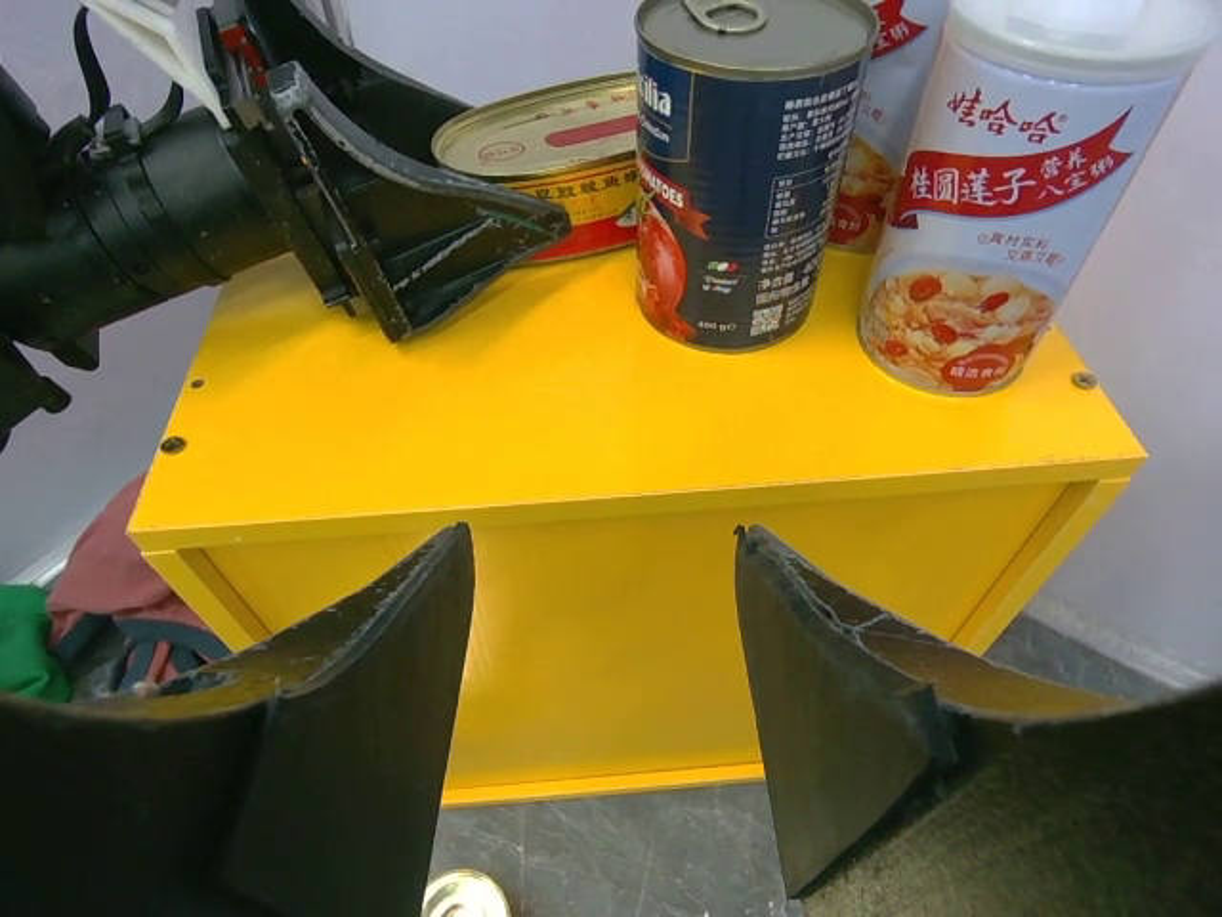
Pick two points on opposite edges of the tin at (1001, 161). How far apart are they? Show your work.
Real span ~ 6.2 cm
Endpoints: (921, 117), (1106, 220)
Span in pixels = sqrt((1106 - 921)**2 + (220 - 117)**2) = 212 px
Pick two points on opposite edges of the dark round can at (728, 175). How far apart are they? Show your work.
Real span ~ 6.5 cm
Endpoints: (640, 175), (839, 175)
Span in pixels = 839 - 640 = 199 px
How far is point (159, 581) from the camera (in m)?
0.549
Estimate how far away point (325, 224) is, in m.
0.254
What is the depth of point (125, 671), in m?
0.559
